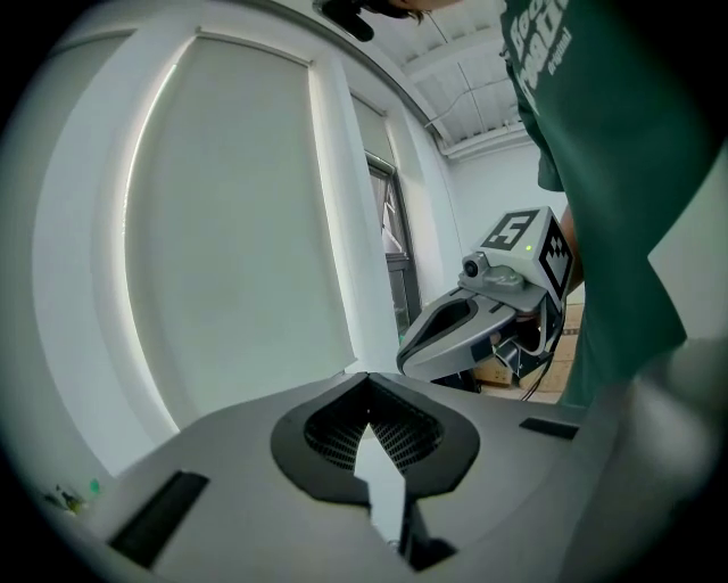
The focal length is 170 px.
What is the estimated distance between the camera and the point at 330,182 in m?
0.663

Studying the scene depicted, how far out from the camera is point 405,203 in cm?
126.5

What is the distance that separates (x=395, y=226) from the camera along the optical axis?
131.8cm

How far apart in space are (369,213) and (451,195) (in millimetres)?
1598

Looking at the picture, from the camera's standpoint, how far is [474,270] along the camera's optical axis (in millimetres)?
156

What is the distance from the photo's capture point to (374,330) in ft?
2.342

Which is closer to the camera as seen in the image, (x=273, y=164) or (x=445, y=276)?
(x=273, y=164)

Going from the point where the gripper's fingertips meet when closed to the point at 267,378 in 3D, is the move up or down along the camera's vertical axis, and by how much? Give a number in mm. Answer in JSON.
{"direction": "down", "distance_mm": 247}

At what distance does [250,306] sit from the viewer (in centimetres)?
49.7

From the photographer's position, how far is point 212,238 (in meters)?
0.411

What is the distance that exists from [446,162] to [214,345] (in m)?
2.737

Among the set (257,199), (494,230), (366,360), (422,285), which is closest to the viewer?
(494,230)

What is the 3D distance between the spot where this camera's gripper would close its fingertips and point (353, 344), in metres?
0.727

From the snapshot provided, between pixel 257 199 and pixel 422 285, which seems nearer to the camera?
pixel 257 199

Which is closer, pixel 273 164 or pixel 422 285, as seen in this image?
pixel 273 164

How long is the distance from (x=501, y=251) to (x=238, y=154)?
792 millimetres

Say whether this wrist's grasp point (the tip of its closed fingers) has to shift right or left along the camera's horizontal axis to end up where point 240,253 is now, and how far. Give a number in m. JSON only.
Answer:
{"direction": "left", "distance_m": 0.403}

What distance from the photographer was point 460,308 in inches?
6.23

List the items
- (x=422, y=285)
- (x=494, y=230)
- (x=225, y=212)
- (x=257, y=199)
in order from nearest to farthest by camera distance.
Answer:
(x=494, y=230) < (x=225, y=212) < (x=257, y=199) < (x=422, y=285)

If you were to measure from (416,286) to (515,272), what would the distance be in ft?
4.209

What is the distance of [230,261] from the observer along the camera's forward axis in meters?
0.453

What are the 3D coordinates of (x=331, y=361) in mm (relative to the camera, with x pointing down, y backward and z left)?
(297, -698, 139)

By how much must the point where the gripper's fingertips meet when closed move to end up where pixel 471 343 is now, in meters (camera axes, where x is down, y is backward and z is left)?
(-0.016, -0.002, -0.071)

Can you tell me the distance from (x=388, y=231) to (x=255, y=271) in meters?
1.096

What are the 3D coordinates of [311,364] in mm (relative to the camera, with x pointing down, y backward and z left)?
(287, -631, 209)

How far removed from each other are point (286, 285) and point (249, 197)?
33.6cm

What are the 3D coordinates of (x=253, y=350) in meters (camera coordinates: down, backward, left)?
(0.191, -0.492, 0.364)
